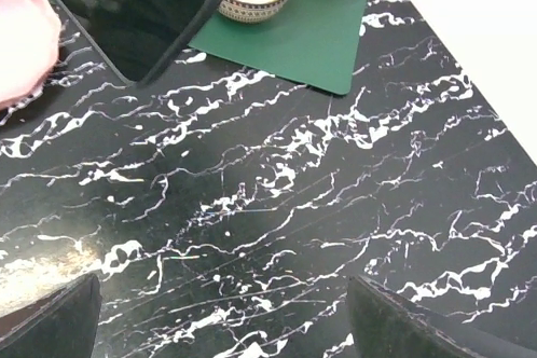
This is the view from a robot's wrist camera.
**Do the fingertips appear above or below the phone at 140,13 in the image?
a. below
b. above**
a

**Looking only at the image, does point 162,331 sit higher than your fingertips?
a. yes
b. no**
b

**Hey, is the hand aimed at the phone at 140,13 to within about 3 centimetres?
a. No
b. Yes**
a

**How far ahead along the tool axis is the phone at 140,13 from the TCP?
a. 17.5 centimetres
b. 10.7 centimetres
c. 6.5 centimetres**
b

